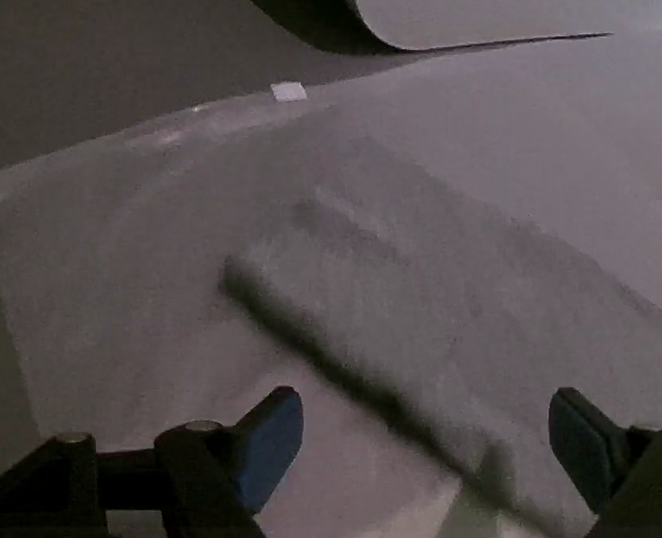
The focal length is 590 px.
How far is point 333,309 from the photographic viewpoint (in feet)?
0.80

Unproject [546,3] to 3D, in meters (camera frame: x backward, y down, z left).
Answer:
(-0.329, -0.168, -0.131)

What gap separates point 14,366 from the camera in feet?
0.68

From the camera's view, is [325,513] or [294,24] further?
[294,24]

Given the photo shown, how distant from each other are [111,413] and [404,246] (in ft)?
0.47

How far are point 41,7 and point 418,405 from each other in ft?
0.89

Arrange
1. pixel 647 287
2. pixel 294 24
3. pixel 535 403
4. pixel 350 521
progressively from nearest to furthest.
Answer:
pixel 350 521 < pixel 535 403 < pixel 647 287 < pixel 294 24

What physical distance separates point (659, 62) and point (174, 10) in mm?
357

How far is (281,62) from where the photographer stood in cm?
31.7

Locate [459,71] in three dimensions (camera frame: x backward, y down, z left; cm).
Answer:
(-34.3, -12.1, -7.6)

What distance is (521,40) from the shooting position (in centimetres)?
37.5

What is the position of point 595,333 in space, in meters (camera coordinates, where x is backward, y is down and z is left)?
(-0.253, 0.031, -0.121)

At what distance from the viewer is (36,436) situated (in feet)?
0.64

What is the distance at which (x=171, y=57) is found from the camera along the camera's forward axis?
29.8 centimetres

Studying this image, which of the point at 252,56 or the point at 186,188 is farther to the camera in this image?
the point at 252,56

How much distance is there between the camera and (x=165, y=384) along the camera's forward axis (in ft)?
0.70

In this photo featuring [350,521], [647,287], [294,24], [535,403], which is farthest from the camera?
[294,24]

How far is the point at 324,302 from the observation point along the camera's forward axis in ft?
0.80

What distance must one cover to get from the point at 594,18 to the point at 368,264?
26.5 cm

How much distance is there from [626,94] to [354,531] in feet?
1.10

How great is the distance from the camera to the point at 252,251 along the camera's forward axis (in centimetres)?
25.3

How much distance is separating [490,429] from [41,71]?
272mm

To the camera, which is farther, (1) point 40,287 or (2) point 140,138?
(2) point 140,138
